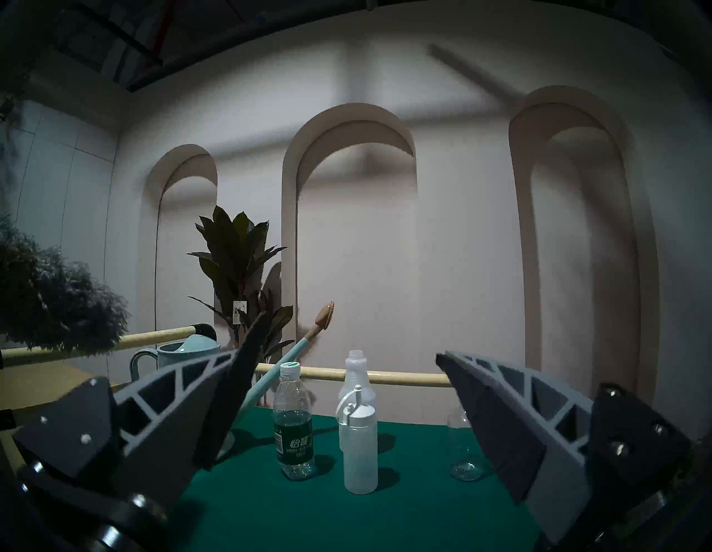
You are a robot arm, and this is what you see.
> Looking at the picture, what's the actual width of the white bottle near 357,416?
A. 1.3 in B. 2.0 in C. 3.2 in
B
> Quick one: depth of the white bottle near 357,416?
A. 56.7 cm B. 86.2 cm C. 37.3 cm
C
